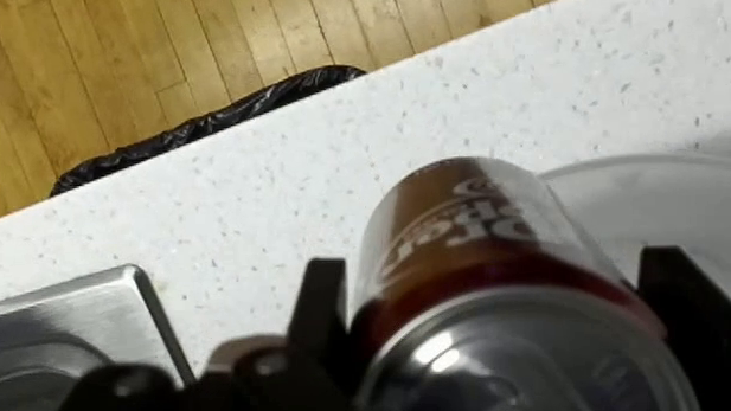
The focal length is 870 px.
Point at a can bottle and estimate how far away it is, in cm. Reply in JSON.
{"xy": [523, 367], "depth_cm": 13.1}
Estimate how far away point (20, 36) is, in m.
1.401
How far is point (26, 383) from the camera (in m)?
0.442
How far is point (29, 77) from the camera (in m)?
1.414
